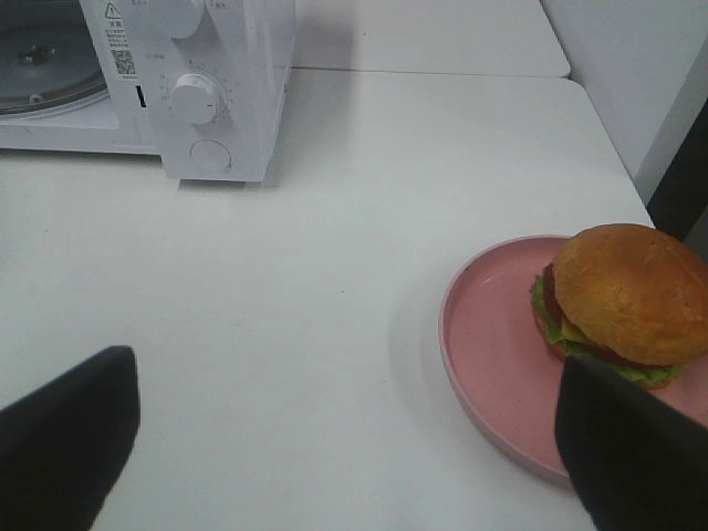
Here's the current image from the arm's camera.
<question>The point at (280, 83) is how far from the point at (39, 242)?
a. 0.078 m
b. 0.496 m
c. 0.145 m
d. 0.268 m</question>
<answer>d</answer>
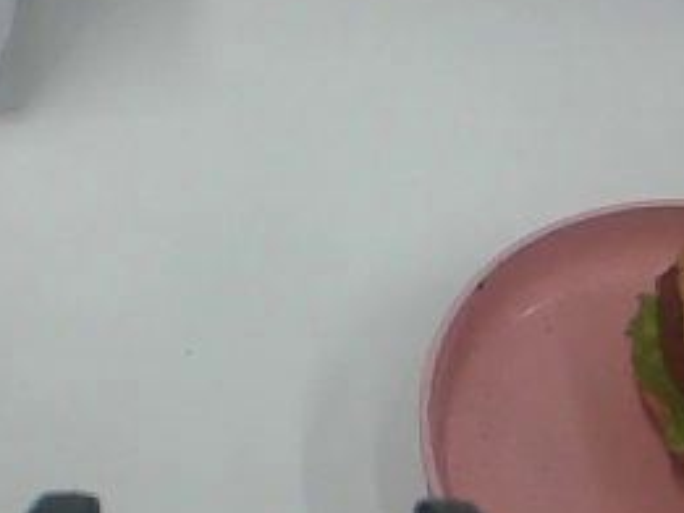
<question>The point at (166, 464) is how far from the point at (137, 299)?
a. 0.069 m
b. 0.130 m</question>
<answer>a</answer>
